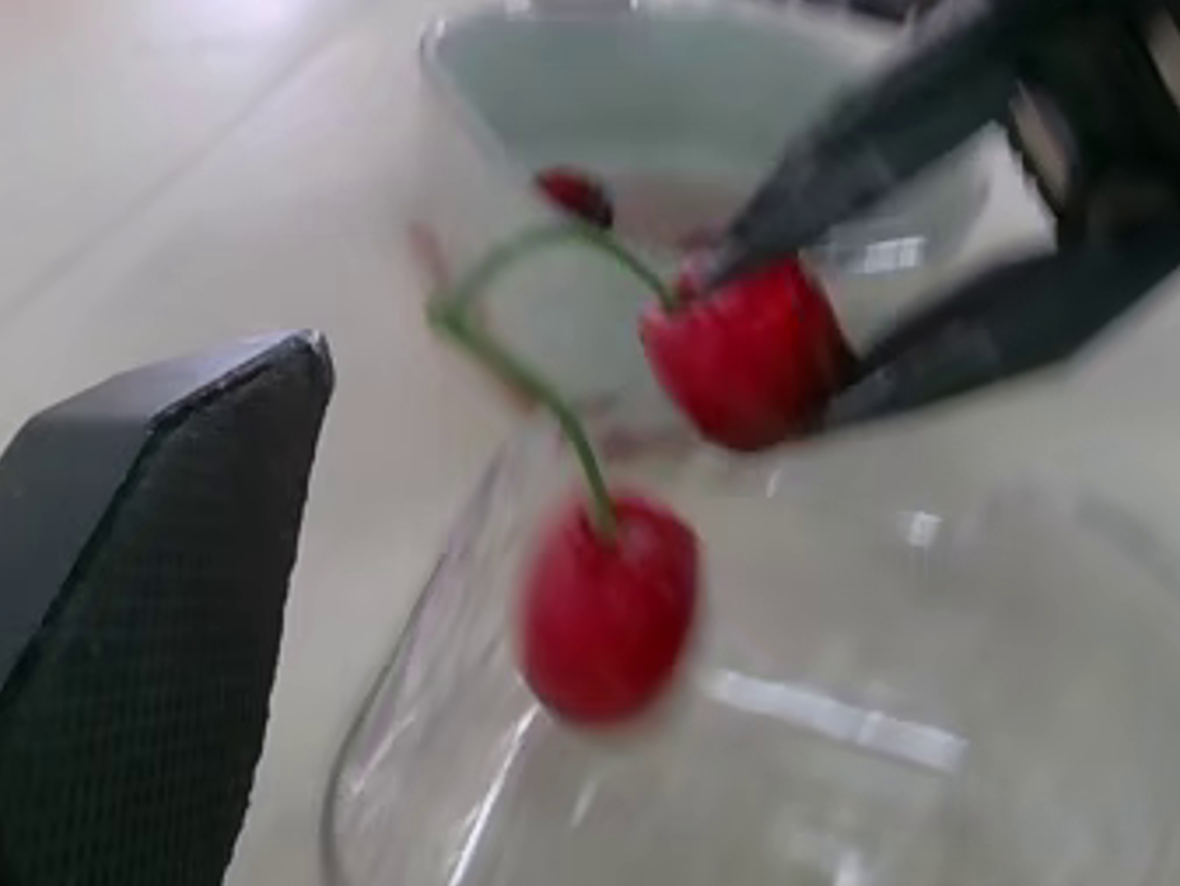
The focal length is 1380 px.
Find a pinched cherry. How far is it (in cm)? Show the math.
Position in the image: (607, 604)
Edges: (519, 611), (698, 611)
Size in the image = 698 − 519 = 179 px
Actual size ≈ 3.7 cm
Distance = focal length × actual size / size in the image = 1380 × 3.7 / 179 = 28.5 cm
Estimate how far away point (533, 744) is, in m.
0.294
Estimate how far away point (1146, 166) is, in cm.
20.0
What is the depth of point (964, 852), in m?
0.295
